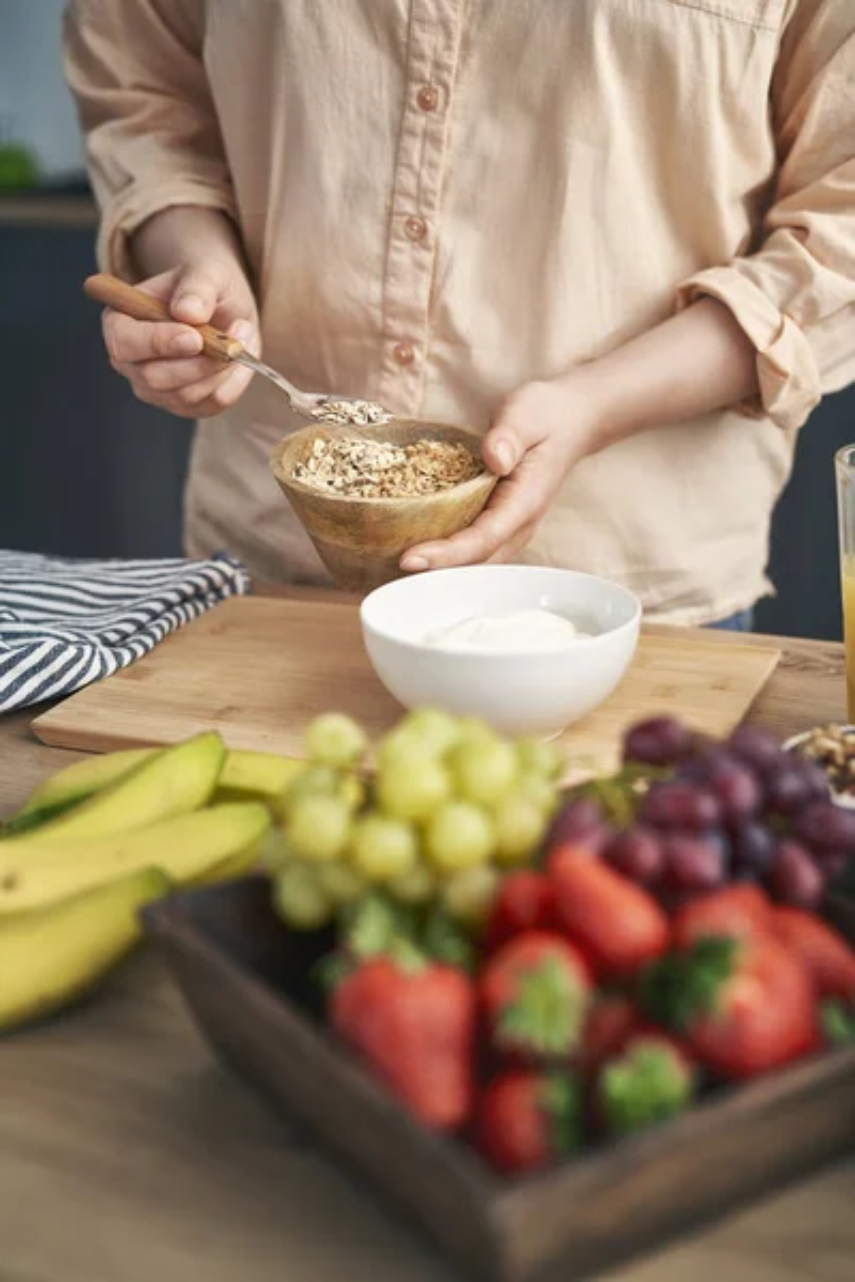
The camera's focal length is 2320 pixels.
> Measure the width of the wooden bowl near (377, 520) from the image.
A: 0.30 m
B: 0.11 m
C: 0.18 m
B
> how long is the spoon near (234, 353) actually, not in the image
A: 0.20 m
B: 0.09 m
A
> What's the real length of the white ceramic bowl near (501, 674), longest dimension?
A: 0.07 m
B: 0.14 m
B
